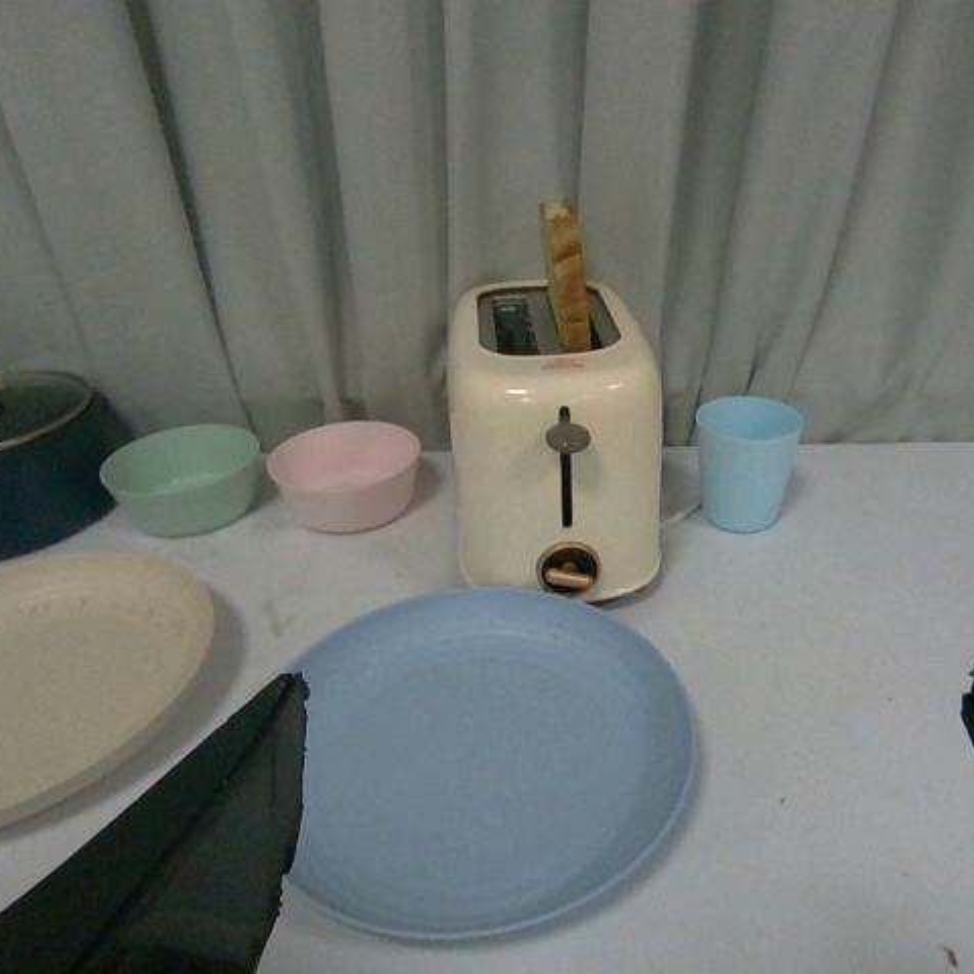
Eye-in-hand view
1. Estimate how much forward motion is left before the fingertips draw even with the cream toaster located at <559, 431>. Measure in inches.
12.9 inches
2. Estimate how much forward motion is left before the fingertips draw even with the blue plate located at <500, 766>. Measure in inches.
8.3 inches
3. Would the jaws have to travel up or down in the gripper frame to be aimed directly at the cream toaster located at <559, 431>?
Down
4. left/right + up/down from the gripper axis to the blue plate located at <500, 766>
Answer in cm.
Left by 2.8 centimetres, then down by 25.6 centimetres
